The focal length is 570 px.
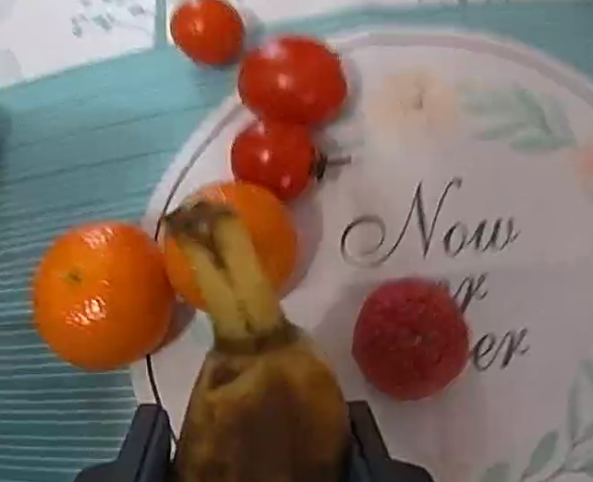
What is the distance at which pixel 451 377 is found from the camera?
0.486ft

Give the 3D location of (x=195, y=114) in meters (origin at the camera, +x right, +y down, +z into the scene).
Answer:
(-0.038, -0.049, 0.208)

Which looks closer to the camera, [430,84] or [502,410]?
[502,410]

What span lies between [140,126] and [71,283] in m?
0.080

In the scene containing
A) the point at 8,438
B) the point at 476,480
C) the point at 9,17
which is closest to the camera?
the point at 476,480

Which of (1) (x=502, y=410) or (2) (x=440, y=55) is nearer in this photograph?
(1) (x=502, y=410)

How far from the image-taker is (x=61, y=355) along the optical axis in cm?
15.8

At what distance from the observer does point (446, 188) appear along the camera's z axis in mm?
184

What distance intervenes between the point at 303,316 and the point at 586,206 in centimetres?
10.4

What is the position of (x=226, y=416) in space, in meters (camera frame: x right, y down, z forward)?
(-0.012, 0.031, 0.097)

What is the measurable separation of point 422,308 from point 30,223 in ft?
0.495

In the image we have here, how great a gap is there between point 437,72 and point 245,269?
0.452ft

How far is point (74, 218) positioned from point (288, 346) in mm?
134

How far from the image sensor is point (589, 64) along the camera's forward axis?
0.634ft

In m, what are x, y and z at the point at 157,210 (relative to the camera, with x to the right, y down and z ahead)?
(-0.049, -0.011, 0.197)

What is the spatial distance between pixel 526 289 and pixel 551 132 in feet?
0.195

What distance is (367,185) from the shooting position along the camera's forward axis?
0.189 metres

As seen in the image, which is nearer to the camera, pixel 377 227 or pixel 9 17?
pixel 377 227

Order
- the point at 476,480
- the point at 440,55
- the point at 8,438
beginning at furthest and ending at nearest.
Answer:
the point at 440,55 > the point at 8,438 > the point at 476,480

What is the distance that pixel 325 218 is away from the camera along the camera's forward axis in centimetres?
18.7

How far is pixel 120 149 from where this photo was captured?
0.208 m

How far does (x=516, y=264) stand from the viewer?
0.173 meters

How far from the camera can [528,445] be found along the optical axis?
0.154m
